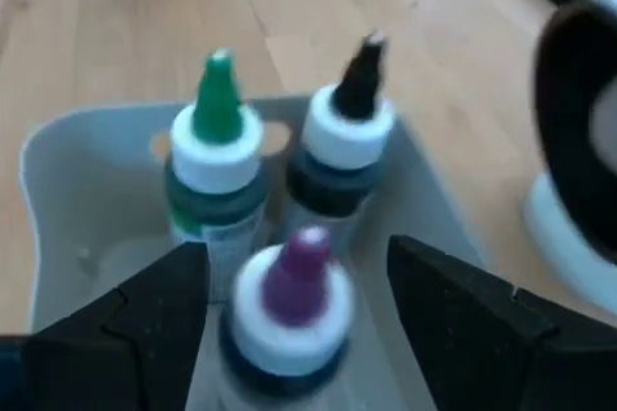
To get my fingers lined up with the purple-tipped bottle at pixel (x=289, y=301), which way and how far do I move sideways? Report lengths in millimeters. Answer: About 4mm left.
